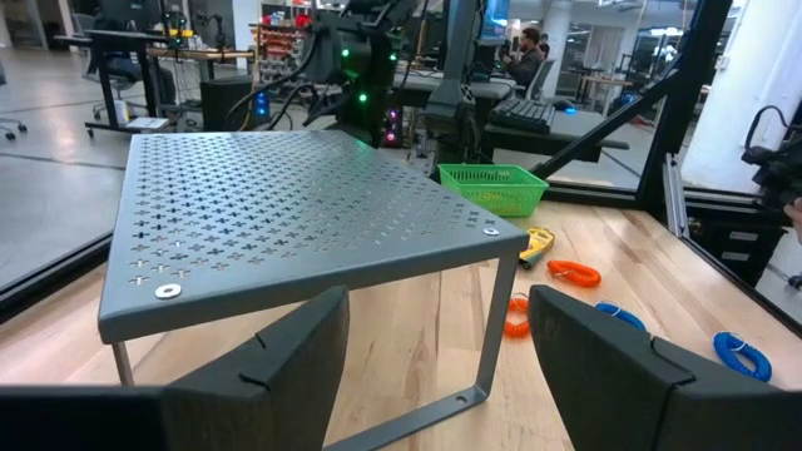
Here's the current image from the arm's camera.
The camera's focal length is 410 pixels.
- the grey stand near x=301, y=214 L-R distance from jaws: 0.070 m to the left.
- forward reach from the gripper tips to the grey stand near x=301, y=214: 0.127 m.
